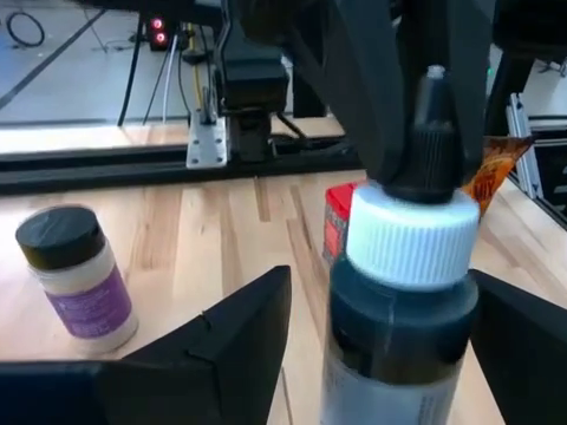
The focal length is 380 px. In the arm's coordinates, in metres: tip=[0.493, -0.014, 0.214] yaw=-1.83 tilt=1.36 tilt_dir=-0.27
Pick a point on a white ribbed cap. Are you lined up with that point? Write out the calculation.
White ribbed cap: pixel (411, 243)
Where the gripper would land if it went straight down: (377, 283)
Gap right in the picture ≈ 0.002 m
Gap up in the picture ≈ -0.021 m, after correcting for the viewing angle (in raw pixels, the point is above the landing spot)
Picture right, in the arm's axes = (cos(yaw), sin(yaw)) = (cos(-1.83), sin(-1.83)) = (-0.256, -0.967)
Picture up, in the arm's axes = (-sin(yaw), cos(yaw)) = (0.967, -0.256)
Move = gap right × picture right + gap up × picture up = 0.002 × (-0.256, -0.967) + (-0.021) × (0.967, -0.256) = (-0.021, 0.003) m
New position = tip + move = (0.493, -0.014) + (-0.021, 0.003) = (0.472, -0.011) m
Length of the move = √((-0.021)² + 0.003²) = 0.021 m
Lined up (within 0.02 m)? 0.021 ≥ 0.02, so no
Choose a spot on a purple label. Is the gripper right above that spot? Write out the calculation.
Purple label: pixel (93, 308)
Where the gripper would land if it went straight down: (377, 283)
Gap right in the picture ≈ -0.181 m
Gap up in the picture ≈ 0.110 m, after correcting for the viewing angle (in raw pixels, the point is below the landing spot)
Picture right, in the arm's axes = (cos(yaw), sin(yaw)) = (cos(-1.83), sin(-1.83)) = (-0.256, -0.967)
Picture up, in the arm's axes = (-sin(yaw), cos(yaw)) = (0.967, -0.256)
Move = gap right × picture right + gap up × picture up = -0.181 × (-0.256, -0.967) + 0.110 × (0.967, -0.256) = (0.153, 0.147) m
New position = tip + move = (0.493, -0.014) + (0.153, 0.147) = (0.646, 0.133) m
Length of the move = √(0.153² + 0.147²) = 0.212 m
Lined up (within 0.02 m)? 0.212 ≥ 0.02, so no
